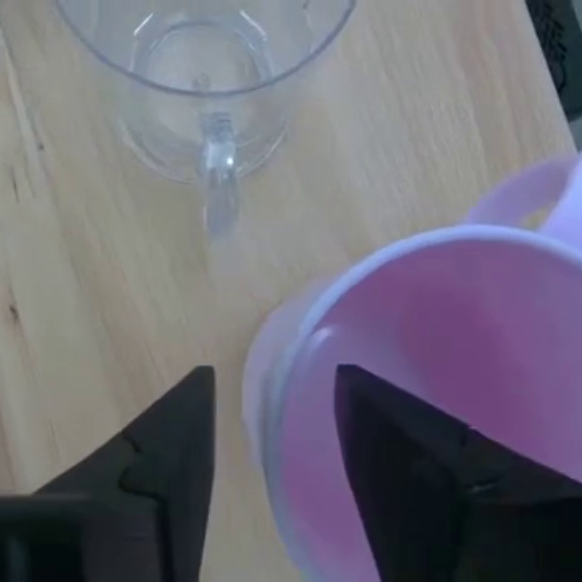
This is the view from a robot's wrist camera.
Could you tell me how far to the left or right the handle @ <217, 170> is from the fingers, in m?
0.013 m to the left
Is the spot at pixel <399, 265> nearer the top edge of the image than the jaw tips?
yes
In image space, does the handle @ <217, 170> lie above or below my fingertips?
above
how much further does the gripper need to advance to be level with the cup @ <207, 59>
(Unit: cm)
11.2 cm
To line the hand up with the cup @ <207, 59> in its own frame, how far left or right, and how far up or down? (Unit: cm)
1.6 cm to the left; 6.9 cm up
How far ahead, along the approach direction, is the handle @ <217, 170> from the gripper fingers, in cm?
9.4 cm
